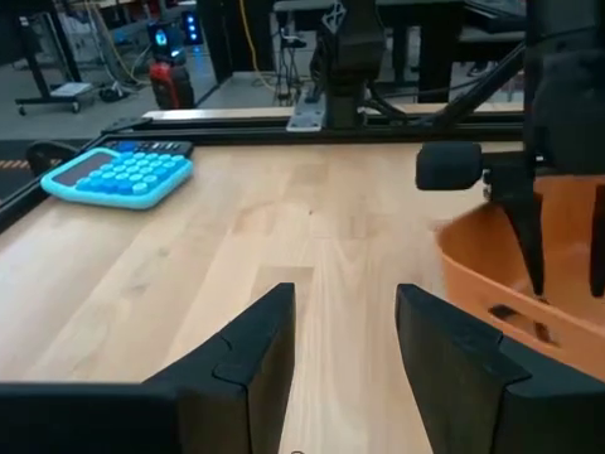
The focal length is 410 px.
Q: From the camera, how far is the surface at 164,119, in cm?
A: About 69.8 cm from the camera.
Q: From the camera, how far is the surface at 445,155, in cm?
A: About 24.8 cm from the camera.
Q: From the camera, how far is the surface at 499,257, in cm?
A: About 28.8 cm from the camera.
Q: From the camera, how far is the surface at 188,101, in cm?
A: About 350.4 cm from the camera.
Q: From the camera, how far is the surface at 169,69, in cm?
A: About 336.5 cm from the camera.
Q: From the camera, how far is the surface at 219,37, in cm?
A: About 370.9 cm from the camera.
